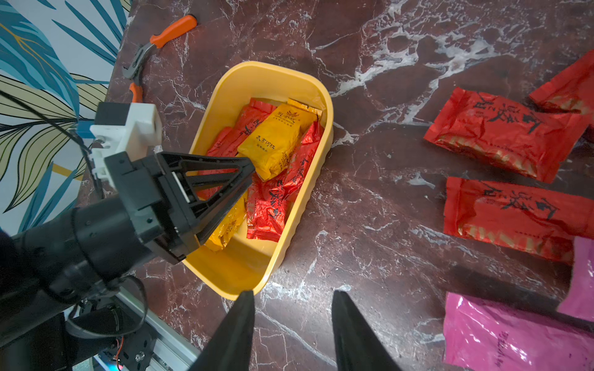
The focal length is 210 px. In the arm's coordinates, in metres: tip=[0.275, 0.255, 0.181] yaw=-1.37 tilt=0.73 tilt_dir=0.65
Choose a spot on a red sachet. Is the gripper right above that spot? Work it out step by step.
Red sachet: pixel (485, 126)
Spot straight below the gripper: (342, 253)
Offset right in the image ~ 0.135 m
Offset up in the image ~ 0.114 m
Image right, in the arm's axes = (cos(yaw), sin(yaw)) = (cos(-1.37), sin(-1.37)) = (0.199, -0.980)
Image up, in the arm's axes = (-sin(yaw), cos(yaw)) = (0.980, 0.199)
Move = offset right * image right + offset up * image up = 0.135 * (0.199, -0.980) + 0.114 * (0.980, 0.199) = (0.139, -0.110) m
New position = tip + move = (0.275, 0.255) + (0.139, -0.110) = (0.414, 0.145) m
Length of the move = sqrt(0.139**2 + (-0.110)**2) = 0.177 m
Lined up (within 0.02 m)? 0.177 >= 0.02, so no
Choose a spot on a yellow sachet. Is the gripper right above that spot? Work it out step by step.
Yellow sachet: pixel (269, 146)
Spot straight below the gripper: (342, 253)
Offset right in the image ~ -0.071 m
Offset up in the image ~ 0.113 m
Image right, in the arm's axes = (cos(yaw), sin(yaw)) = (cos(-1.37), sin(-1.37)) = (0.199, -0.980)
Image up, in the arm's axes = (-sin(yaw), cos(yaw)) = (0.980, 0.199)
Move = offset right * image right + offset up * image up = -0.071 * (0.199, -0.980) + 0.113 * (0.980, 0.199) = (0.097, 0.092) m
New position = tip + move = (0.275, 0.255) + (0.097, 0.092) = (0.372, 0.347) m
Length of the move = sqrt(0.097**2 + 0.092**2) = 0.134 m
Lined up (within 0.02 m)? 0.134 >= 0.02, so no
